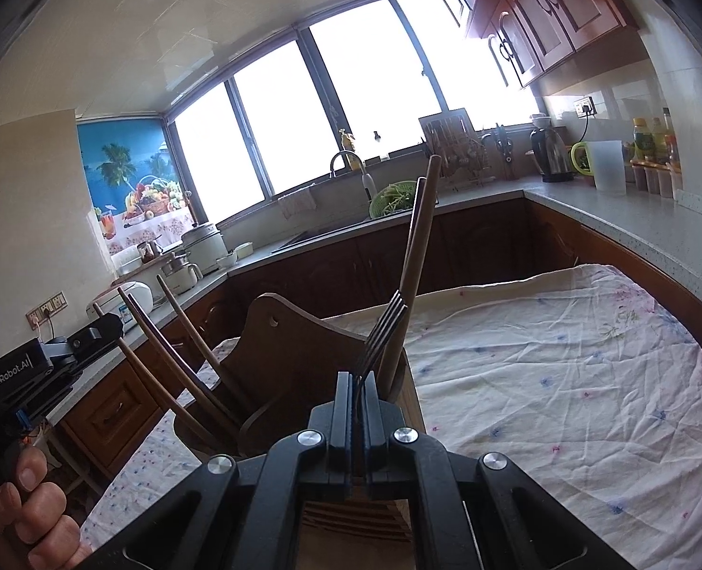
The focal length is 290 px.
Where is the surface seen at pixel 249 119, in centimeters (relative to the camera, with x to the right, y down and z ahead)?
(-74.6, -124.5, 181.9)

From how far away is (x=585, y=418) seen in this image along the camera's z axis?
0.567 feet

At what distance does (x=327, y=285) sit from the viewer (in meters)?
1.312

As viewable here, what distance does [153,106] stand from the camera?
1659 millimetres

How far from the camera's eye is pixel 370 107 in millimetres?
1605

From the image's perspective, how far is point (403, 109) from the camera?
1.560 meters

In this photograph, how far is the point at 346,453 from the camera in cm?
7.1

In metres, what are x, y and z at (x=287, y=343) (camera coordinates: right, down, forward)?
(-0.037, 0.034, 0.166)

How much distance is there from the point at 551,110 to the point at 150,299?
8.194ft

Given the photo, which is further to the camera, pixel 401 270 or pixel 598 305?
pixel 401 270

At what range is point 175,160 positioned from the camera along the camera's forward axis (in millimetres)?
1973

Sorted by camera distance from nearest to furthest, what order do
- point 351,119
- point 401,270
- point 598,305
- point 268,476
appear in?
point 268,476 → point 598,305 → point 401,270 → point 351,119

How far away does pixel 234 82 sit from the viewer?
67.09 inches

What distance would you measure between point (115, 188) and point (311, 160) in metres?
1.403

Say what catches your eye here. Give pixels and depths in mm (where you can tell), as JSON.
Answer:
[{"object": "grey L-shaped countertop", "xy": [629, 217]}, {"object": "tropical fruit poster", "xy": [128, 189], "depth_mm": 1519}]

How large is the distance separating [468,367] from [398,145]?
165.5cm

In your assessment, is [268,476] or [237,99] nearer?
[268,476]

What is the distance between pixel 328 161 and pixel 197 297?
3.946 feet
